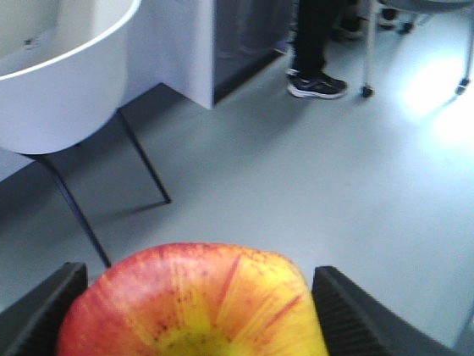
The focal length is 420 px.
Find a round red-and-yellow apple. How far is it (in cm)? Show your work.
Location: (187, 324)
Endpoints: (62, 325), (318, 325)
Size in pixels = 318 - 62 = 256 px
Actual size ~ 6.0 cm
Depth = focal length * actual size / size in pixels = 420 * 6.0 / 256 = 9.8 cm
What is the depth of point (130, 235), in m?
1.492
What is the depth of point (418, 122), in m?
1.888
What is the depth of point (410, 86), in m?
2.063
